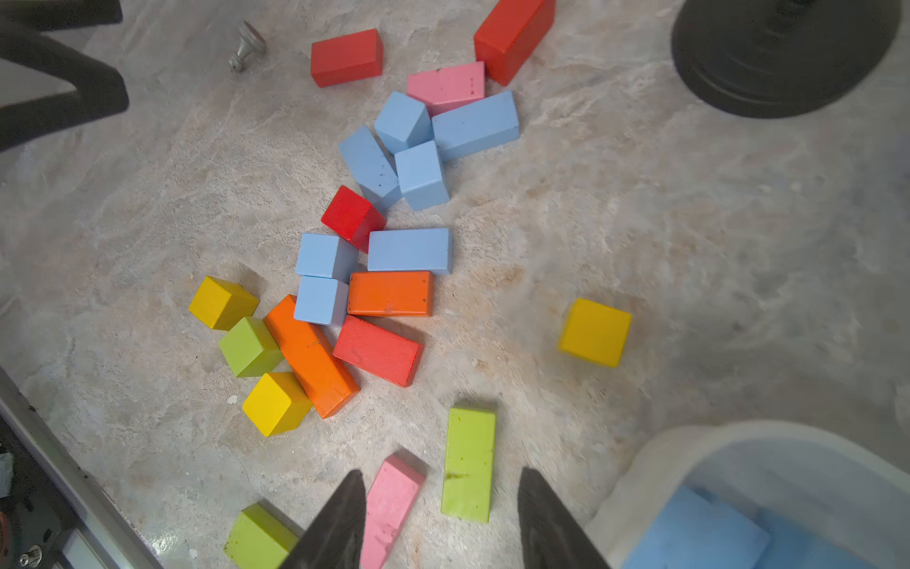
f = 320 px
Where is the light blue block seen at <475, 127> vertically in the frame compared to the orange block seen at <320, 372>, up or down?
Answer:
Up.
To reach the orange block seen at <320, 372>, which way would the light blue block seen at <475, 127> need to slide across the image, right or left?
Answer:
Left.
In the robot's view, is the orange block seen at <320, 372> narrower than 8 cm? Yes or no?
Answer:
Yes.
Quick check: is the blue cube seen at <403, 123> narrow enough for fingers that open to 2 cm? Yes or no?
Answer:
No.
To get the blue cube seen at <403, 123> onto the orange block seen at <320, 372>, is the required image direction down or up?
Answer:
Down.
